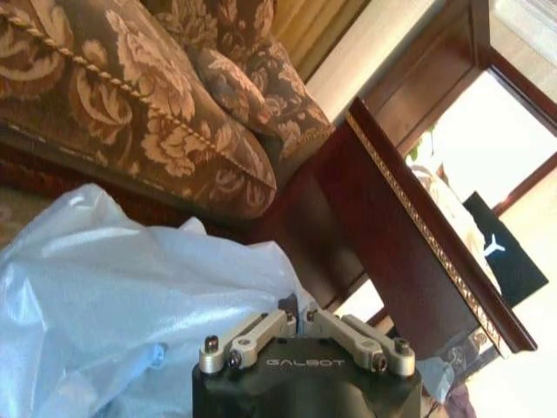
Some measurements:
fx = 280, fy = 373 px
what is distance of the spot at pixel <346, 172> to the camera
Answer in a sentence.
In camera coordinates, the spot at pixel <346, 172> has a depth of 0.64m.

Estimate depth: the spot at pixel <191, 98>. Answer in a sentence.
From the lens, the spot at pixel <191, 98> is about 0.86m away.

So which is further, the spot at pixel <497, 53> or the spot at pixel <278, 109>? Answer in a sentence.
Of the spot at pixel <497, 53> and the spot at pixel <278, 109>, the one with the larger depth is the spot at pixel <497, 53>.

